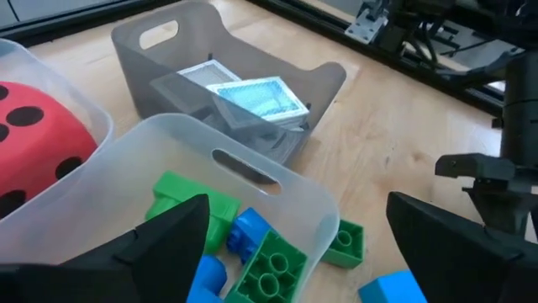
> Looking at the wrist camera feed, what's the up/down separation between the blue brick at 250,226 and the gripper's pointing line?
6.0 centimeters down
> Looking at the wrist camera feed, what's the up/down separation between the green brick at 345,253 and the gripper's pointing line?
9.6 centimeters down
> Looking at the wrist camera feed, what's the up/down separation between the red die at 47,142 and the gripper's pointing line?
1.0 centimeters up
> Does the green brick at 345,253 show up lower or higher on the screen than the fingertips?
lower
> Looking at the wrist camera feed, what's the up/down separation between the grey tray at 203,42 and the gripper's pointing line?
7.1 centimeters up
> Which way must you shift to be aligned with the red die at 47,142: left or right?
left
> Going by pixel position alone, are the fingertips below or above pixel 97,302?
above
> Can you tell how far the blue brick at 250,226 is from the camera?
19.5 centimeters
